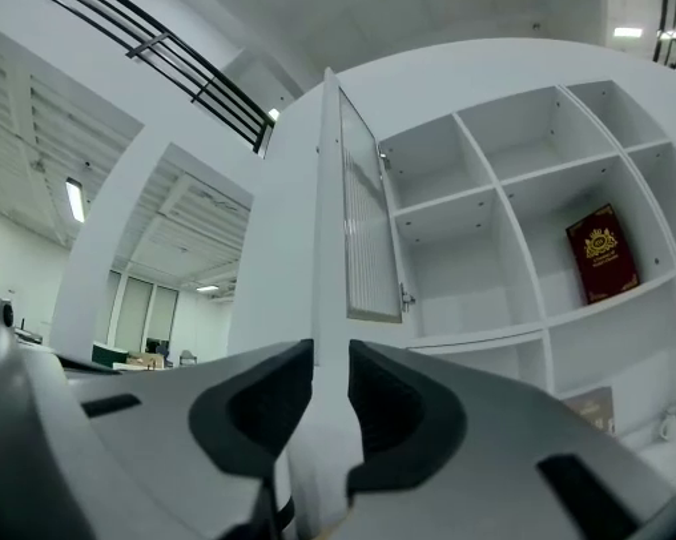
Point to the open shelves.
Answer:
(524, 221)

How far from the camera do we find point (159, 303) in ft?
16.176

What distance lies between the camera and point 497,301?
1.714 ft

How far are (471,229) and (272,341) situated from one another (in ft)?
3.268

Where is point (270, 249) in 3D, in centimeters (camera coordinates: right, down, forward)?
(-42.3, -12.4, 121.7)

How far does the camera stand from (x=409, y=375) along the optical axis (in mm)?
79

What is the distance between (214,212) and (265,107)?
2789 millimetres

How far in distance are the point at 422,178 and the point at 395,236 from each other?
0.429m

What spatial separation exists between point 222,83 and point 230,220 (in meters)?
1.704

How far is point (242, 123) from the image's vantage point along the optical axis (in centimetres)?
176.9

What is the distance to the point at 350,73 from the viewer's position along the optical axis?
144.5cm

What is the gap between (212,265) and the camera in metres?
3.822

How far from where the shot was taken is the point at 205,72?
1368 mm

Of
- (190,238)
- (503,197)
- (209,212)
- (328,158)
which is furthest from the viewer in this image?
(190,238)

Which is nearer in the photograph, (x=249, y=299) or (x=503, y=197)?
(x=503, y=197)

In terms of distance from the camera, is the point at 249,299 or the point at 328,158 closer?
the point at 328,158

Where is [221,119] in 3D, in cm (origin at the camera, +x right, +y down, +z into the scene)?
(-123.7, -157.2, 156.6)

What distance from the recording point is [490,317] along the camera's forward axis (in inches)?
20.63
